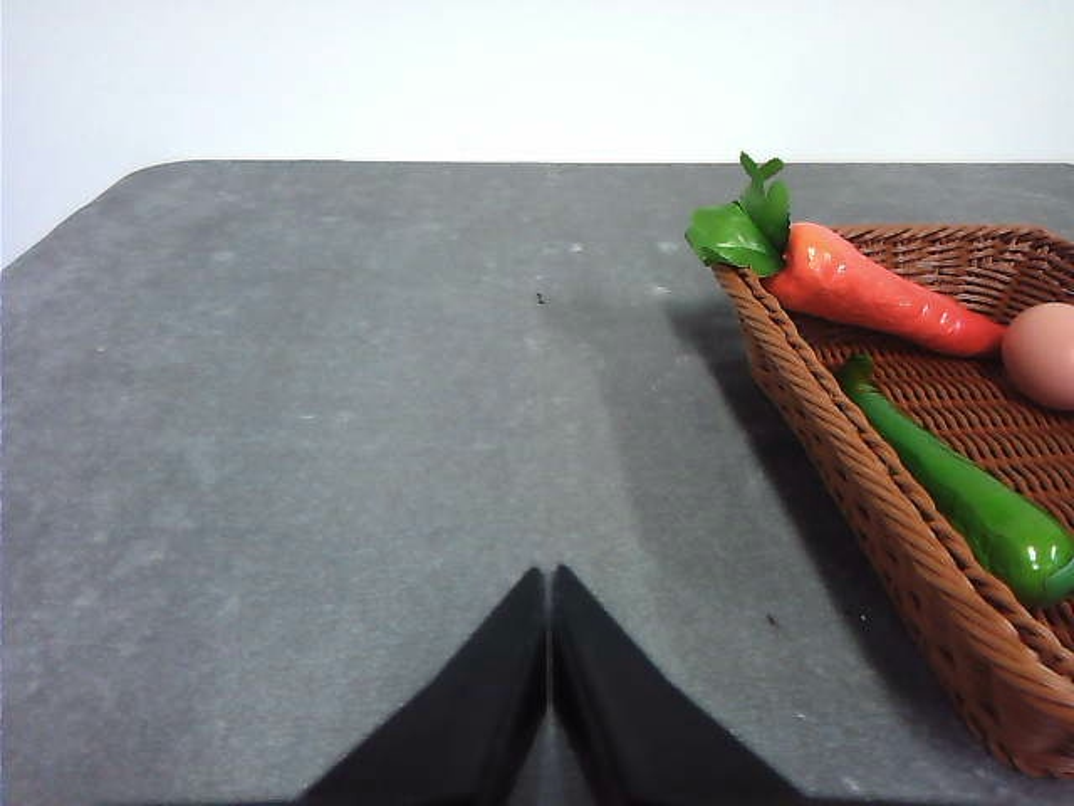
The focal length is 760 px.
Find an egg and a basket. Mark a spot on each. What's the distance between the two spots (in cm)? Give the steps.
Egg: at (1037, 340), depth ≈ 34.9 cm
Basket: at (1001, 655), depth ≈ 18.6 cm
Difference in the image plane ≈ 14.5 cm
Depth difference = 34.9 - 18.6 = 16.3 cm
Distance = sqrt(difference in the image plane^2 + depth difference^2) = sqrt(14.5^2 + 16.3^2) = 21.8 cm
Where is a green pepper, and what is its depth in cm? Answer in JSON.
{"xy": [1024, 546], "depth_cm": 24.5}
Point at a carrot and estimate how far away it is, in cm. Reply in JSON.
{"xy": [808, 264], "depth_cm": 36.3}
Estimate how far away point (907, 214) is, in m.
0.622
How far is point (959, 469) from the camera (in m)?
0.272
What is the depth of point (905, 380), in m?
0.380
